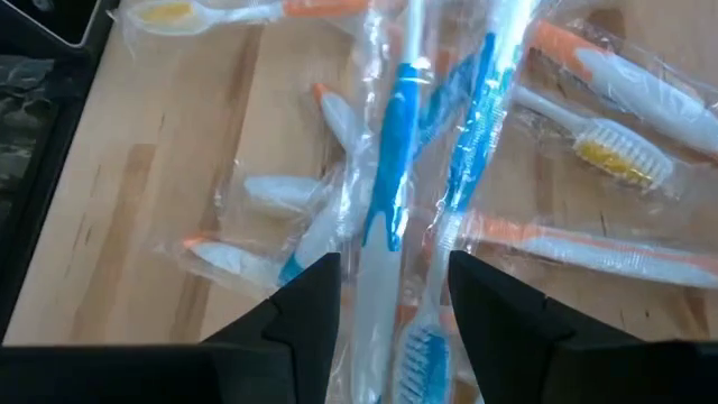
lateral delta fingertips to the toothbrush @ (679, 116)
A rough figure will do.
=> Right: 10 centimeters.
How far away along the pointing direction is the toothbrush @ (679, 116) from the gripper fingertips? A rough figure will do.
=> About 3 centimeters.
